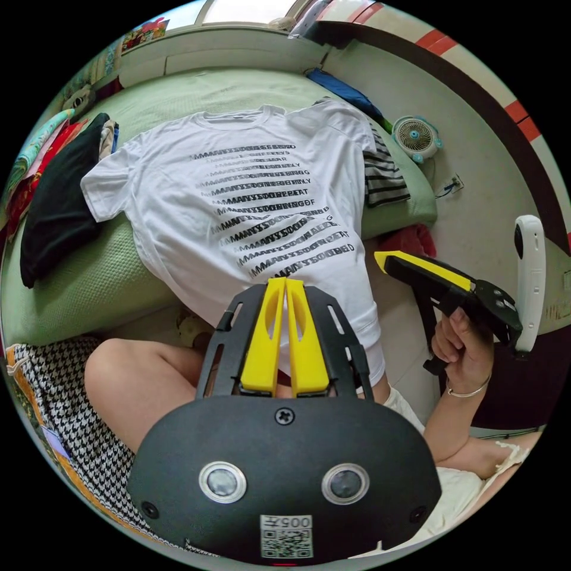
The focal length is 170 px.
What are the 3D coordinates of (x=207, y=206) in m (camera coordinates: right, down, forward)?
(-0.133, -0.136, 0.236)

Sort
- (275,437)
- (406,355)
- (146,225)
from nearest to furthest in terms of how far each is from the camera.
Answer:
(275,437), (146,225), (406,355)

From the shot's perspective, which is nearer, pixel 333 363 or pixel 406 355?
pixel 333 363

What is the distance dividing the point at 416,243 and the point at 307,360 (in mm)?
953

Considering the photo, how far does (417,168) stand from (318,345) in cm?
102.5

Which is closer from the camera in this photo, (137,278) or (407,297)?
(137,278)

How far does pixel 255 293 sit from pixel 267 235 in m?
0.171

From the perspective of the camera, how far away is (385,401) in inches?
10.17

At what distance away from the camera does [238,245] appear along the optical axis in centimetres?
24.5

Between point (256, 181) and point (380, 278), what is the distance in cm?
93.2

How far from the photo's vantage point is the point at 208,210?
0.237 meters

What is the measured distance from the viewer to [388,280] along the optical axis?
96.2 cm

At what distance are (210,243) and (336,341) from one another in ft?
0.782

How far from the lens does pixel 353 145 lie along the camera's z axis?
29.8 cm

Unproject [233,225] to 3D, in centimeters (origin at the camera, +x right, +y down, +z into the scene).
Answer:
(-8.7, -10.2, 24.6)

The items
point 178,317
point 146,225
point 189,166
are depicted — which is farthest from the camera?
point 178,317

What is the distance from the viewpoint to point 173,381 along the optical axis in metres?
0.169

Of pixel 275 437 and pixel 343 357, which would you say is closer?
pixel 275 437

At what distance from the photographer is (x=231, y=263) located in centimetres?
24.1

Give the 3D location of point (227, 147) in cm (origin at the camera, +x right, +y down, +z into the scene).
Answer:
(-13.1, -30.8, 26.9)

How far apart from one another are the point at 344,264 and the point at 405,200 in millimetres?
424

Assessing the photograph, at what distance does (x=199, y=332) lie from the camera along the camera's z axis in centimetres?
51.3

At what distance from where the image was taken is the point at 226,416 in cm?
4.5
